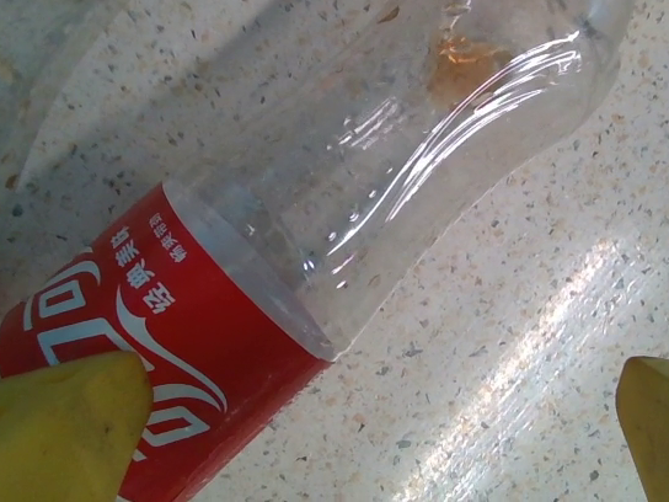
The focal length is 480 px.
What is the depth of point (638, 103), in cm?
17.7
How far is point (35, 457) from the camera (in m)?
0.066
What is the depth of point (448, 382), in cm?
16.5
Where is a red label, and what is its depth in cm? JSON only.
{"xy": [144, 292], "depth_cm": 9.1}
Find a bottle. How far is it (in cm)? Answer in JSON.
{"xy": [251, 267], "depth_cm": 9.6}
